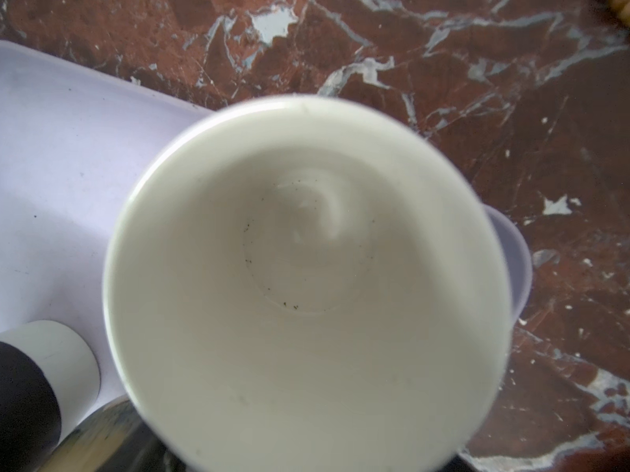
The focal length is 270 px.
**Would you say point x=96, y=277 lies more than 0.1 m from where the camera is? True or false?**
true

